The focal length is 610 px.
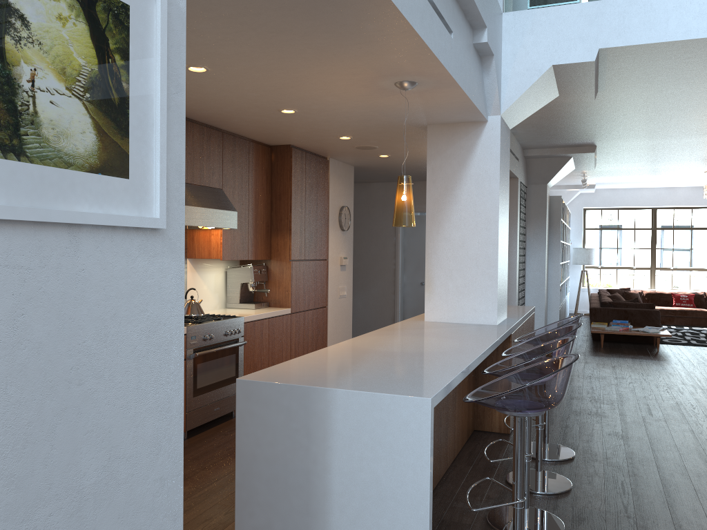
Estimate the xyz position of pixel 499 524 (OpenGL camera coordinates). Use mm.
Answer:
(768, -1363, -3220)

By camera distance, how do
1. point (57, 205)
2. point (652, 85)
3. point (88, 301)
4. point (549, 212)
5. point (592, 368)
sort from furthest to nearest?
point (549, 212)
point (592, 368)
point (652, 85)
point (88, 301)
point (57, 205)

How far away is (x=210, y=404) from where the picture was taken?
16.0ft

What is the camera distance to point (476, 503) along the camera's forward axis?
352 cm

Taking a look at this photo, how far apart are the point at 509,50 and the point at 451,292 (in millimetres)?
1987

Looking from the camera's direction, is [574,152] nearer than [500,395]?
No

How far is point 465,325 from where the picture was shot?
488 centimetres

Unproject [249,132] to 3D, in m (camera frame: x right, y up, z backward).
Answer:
(-0.94, 1.20, -5.54)

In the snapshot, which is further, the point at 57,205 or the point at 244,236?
the point at 244,236

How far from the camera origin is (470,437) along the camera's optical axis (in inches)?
188

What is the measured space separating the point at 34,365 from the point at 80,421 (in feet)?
0.48

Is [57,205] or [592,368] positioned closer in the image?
[57,205]

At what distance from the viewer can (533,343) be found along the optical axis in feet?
13.3

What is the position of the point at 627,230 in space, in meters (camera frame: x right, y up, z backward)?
(6.56, 0.82, -14.64)

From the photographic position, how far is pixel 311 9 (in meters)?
2.69

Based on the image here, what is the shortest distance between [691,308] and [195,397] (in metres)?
11.5

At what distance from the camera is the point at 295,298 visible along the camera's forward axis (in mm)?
6240

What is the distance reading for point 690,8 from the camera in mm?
4384

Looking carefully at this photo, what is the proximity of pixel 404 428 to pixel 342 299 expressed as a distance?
16.1ft

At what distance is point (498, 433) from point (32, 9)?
182 inches

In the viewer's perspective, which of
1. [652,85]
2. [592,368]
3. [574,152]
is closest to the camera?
[652,85]

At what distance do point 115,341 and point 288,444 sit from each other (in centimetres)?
168

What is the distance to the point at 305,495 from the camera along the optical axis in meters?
2.64
